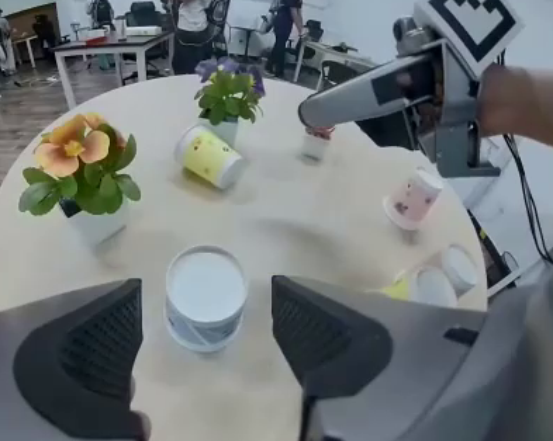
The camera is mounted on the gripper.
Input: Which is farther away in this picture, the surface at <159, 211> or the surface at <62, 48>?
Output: It's the surface at <62, 48>.
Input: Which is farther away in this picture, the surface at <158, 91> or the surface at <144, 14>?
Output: It's the surface at <144, 14>.
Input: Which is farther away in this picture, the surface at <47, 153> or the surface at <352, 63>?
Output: It's the surface at <352, 63>.
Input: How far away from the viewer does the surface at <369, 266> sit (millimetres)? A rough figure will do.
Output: It's 283 mm away.
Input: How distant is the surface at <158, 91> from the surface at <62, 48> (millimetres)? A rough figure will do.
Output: approx 1414 mm
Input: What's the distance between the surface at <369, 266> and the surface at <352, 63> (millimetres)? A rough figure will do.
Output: Looks like 3298 mm.
